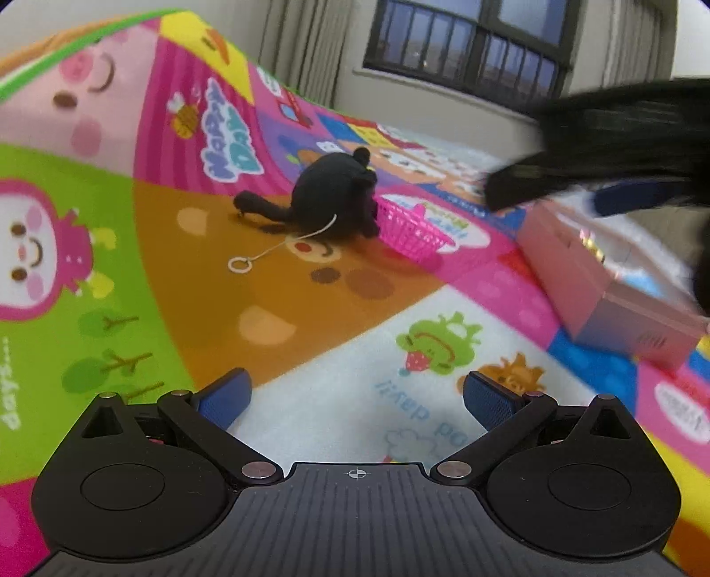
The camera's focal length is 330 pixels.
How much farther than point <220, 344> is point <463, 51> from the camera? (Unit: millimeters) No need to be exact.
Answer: 1480 mm
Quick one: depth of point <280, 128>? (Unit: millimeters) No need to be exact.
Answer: 462 mm
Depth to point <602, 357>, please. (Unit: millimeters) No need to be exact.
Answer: 228 mm
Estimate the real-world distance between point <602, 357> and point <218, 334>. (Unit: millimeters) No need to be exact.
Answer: 297 mm
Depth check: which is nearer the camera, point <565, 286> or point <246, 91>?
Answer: Point <565, 286>
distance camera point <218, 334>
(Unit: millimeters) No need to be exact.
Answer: 170 mm
